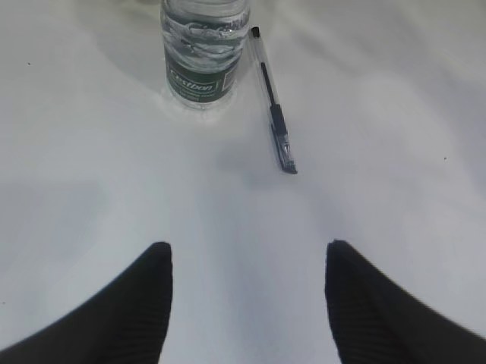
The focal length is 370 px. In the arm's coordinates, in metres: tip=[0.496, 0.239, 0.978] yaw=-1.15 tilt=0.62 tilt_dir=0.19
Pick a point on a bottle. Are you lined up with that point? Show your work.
Bottle: at (203, 45)
Where the gripper would land if lowered straight down: (207, 261)
Offset right in the image ≈ -0.014 m
Offset up in the image ≈ 0.139 m
Image right, in the arm's axes = (cos(yaw), sin(yaw)) = (cos(-1.15), sin(-1.15)) = (0.408, -0.913)
Image up, in the arm's axes = (-sin(yaw), cos(yaw)) = (0.913, 0.408)
Move = offset right × image right + offset up × image up = -0.014 × (0.408, -0.913) + 0.139 × (0.913, 0.408) = (0.121, 0.069) m
Target = tip + move = (0.496, 0.239) + (0.121, 0.069) = (0.617, 0.308) m
Distance to move = √(0.121² + 0.069²) = 0.139 m
Lined up (within 0.02 m)? 0.139 ≥ 0.02, so no
